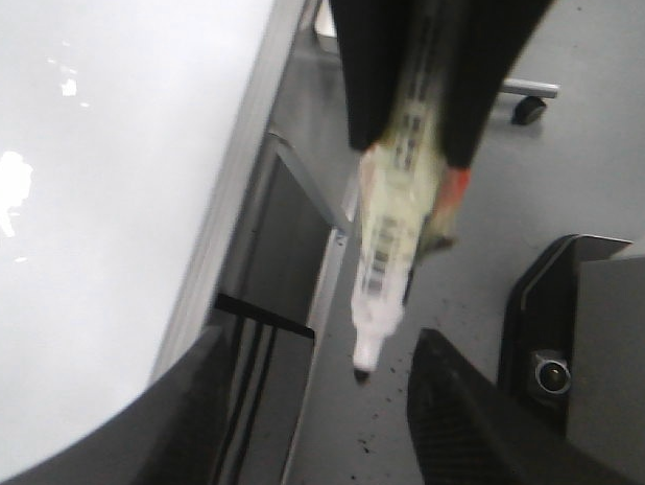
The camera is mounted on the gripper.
<question>I'd like the distance from the camera to the surface at column 85, row 341. Tell me briefly.</question>
<answer>24.4 centimeters, roughly.</answer>
<question>Verify: the surface at column 52, row 189 has smaller depth from the camera than the surface at column 602, row 106. (yes/no)</question>
<answer>Yes.</answer>
<question>Which is further into the scene, the surface at column 236, row 197 or the surface at column 93, row 64? Tell me briefly.</question>
<answer>The surface at column 236, row 197 is the farther one.</answer>
<question>What depth does the camera see the surface at column 79, row 96 at? Tell me briefly.</question>
<answer>23.7 centimeters.</answer>
<question>What's the camera's distance to the surface at column 38, row 203? Tell me briefly.</question>
<answer>I'd say 22.9 centimeters.</answer>
<question>The surface at column 52, row 189 and the surface at column 79, row 96: distance? Tell me briefly.</question>
<answer>Just about 4.5 centimeters.</answer>
<question>How much is the distance from the surface at column 85, row 341 to the surface at column 602, row 106? Tell me briefly.</question>
<answer>The distance is about 117.7 centimeters.</answer>
<question>what is distance between the surface at column 38, row 203 and the surface at column 236, row 197
Tell me briefly.</question>
<answer>Roughly 9.7 centimeters in a straight line.</answer>
